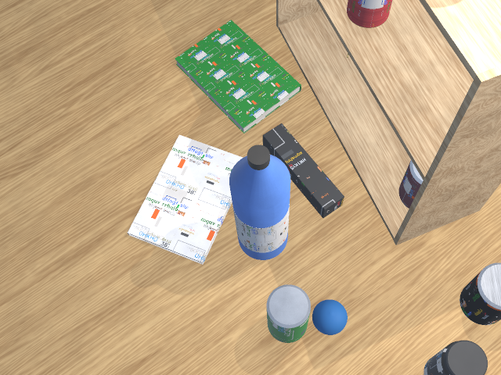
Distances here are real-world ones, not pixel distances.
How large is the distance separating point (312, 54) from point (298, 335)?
22.38 inches

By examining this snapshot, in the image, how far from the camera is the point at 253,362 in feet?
3.34

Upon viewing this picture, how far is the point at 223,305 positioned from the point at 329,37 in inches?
22.94

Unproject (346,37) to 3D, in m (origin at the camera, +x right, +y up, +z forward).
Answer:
(0.148, 0.233, 0.969)

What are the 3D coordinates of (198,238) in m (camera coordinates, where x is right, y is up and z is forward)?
(-0.091, -0.090, 1.097)

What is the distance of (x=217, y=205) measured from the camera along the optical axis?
1121mm

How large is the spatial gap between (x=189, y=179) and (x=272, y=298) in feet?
1.02

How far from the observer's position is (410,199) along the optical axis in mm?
1075

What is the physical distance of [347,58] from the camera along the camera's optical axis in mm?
1248

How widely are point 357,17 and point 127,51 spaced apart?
0.53m

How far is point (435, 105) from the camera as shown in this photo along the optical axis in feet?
2.99

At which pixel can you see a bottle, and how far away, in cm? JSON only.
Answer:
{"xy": [261, 203], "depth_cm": 87.3}

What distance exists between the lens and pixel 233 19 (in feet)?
4.30

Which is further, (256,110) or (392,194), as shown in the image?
(256,110)

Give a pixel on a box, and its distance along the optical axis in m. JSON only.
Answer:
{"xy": [304, 170], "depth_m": 1.113}

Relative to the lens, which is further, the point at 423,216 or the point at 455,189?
the point at 423,216

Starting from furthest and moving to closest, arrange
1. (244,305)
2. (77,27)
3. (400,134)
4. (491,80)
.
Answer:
(77,27)
(244,305)
(400,134)
(491,80)

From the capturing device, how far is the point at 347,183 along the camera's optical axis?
1144 mm

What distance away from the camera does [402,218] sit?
1102mm
